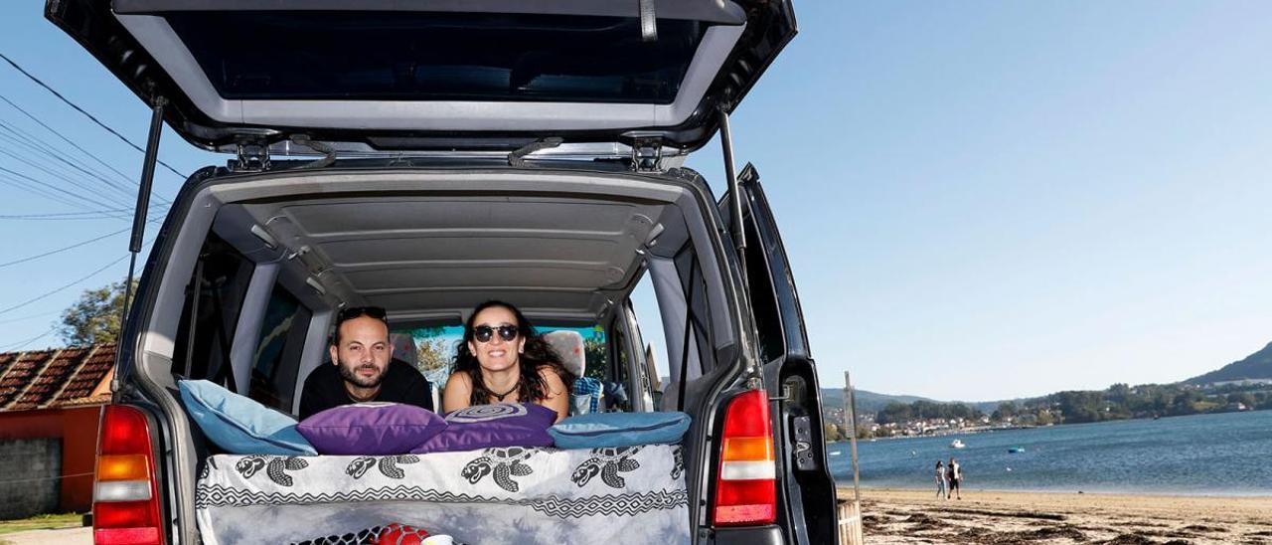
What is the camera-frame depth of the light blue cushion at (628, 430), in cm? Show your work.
Opposite edges: (548, 433), (690, 426)
Actual size parallel to the image plane ≈ 39.3 cm
Size in pixels = √((690 - 548)² + (433 - 426)²) = 142 px
Focal length ≈ 910 px
Depth = focal length · actual size / size in pixels = 910 · 39.3 / 142 = 251.9 cm
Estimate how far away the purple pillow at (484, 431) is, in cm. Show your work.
Opposite edges: (412, 450), (553, 443)
Actual size parallel to the image plane ≈ 38.7 cm
Size in pixels = √((553 - 412)² + (450 - 443)²) = 141 px
Depth = focal length · actual size / size in pixels = 910 · 38.7 / 141 = 249.8 cm
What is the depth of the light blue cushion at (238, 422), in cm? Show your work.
Opposite edges: (179, 395), (317, 454)
Actual size parallel to the image plane ≈ 40.7 cm
Size in pixels = √((317 - 179)² + (454 - 395)²) = 150 px
Depth = focal length · actual size / size in pixels = 910 · 40.7 / 150 = 246.9 cm
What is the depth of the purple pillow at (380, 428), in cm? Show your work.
Opposite edges: (295, 428), (445, 428)
Actual size parallel to the image plane ≈ 39.9 cm
Size in pixels = 445 - 295 = 150 px
Depth = focal length · actual size / size in pixels = 910 · 39.9 / 150 = 242.1 cm
